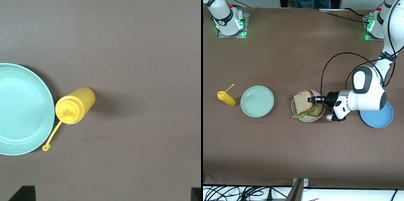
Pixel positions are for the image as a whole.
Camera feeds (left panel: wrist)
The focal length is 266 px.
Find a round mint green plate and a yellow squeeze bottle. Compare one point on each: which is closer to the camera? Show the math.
Round mint green plate: pixel (7, 108), depth ≈ 57.2 cm
Yellow squeeze bottle: pixel (75, 104), depth ≈ 42.6 cm
Compare the depths: 42.6 < 57.2
Closer to the camera: yellow squeeze bottle
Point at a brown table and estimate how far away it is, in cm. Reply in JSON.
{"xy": [199, 34], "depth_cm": 53.7}
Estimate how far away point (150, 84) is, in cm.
55.6
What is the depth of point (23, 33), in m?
0.55
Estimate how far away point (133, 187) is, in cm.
59.7
